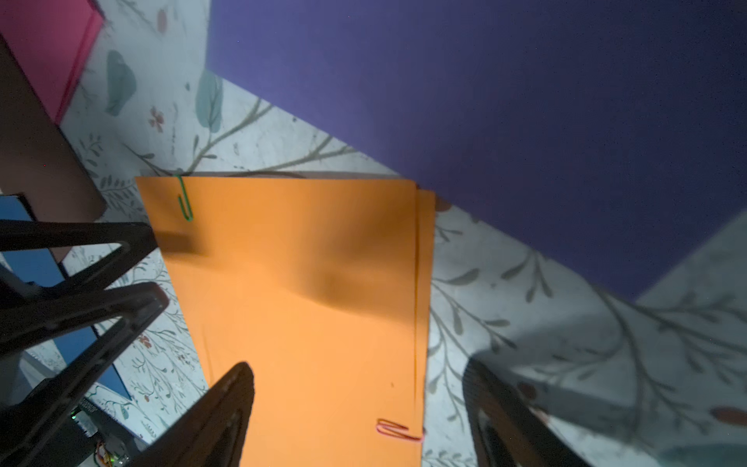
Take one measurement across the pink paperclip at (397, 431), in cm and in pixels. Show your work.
Physical span ≈ 2.1 cm
Edge pixels: (376, 424), (422, 439)
Span in the image = sqrt((422 - 376)^2 + (439 - 424)^2) = 48 px
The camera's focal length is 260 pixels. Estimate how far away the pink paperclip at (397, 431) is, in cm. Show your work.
Depth = focal length * physical span / span in the image = 260 * 2.1 / 48 = 11.4 cm
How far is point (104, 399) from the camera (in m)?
0.325
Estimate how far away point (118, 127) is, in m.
0.133
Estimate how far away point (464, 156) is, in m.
0.072
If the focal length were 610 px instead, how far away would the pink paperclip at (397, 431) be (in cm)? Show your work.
Depth = focal length * physical span / span in the image = 610 * 2.1 / 48 = 26.7 cm
